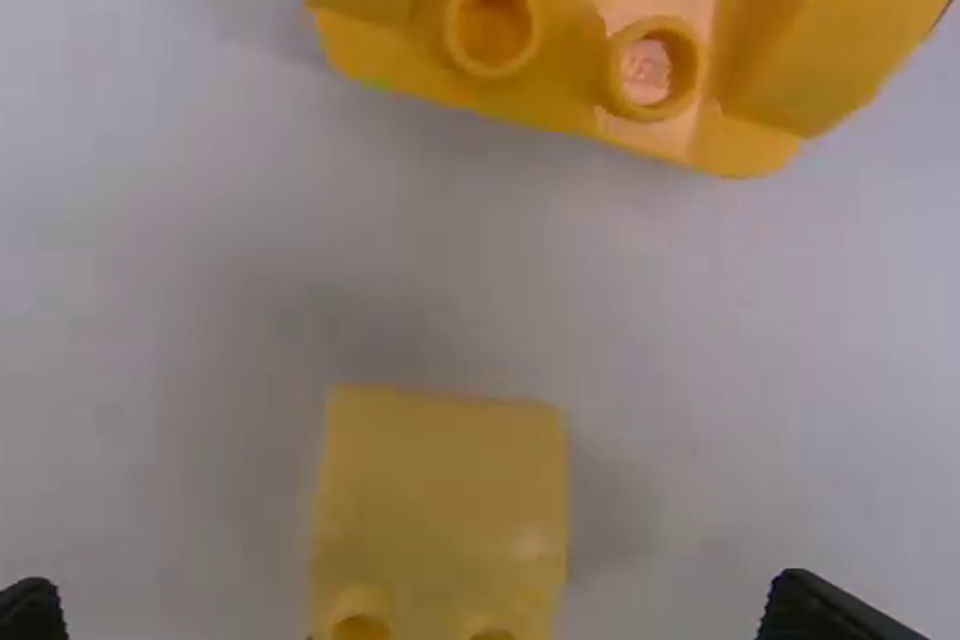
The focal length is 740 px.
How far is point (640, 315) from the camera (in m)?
0.10
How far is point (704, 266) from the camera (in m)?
0.10
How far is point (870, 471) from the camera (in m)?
0.11
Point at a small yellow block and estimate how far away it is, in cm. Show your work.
Pixel: (437, 571)
Opposite edges: (311, 572), (559, 595)
Size in pixels = sqrt((559 - 311)^2 + (595 - 572)^2) = 249 px
Actual size: about 2.9 cm
Distance from the camera = focal length * actual size / size in pixels = 740 * 2.9 / 249 = 8.6 cm
